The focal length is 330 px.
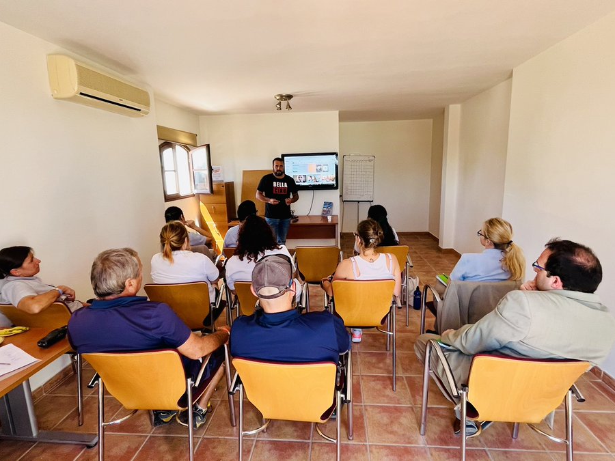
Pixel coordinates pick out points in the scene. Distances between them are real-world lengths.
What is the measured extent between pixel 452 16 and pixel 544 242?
2127 millimetres

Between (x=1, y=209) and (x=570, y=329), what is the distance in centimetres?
329

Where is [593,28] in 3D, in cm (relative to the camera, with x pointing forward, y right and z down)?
(240, 210, -148)

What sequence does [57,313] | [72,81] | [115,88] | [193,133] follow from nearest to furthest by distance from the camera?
[57,313], [72,81], [115,88], [193,133]

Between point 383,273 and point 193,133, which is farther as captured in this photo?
point 193,133

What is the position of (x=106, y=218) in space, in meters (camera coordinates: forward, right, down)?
(3.25, -1.96, -0.12)

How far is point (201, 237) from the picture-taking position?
3.93 meters

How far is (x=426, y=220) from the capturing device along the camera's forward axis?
7796 millimetres

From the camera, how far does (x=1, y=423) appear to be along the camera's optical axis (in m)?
2.09

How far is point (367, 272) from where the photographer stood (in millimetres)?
2394

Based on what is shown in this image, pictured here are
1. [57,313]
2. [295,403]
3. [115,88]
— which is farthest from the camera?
[115,88]

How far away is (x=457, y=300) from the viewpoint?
2266 millimetres

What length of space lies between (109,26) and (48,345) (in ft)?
6.85

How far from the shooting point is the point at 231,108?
17.8 feet

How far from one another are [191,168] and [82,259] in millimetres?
3056

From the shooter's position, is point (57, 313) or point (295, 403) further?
point (57, 313)

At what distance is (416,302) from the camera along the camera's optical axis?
3630 mm

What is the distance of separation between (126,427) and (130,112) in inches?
112

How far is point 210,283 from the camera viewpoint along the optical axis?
2.76m

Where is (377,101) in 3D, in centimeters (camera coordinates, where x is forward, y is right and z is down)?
(510, 109, -200)

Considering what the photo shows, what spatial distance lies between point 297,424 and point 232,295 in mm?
1321

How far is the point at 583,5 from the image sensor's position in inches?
83.5
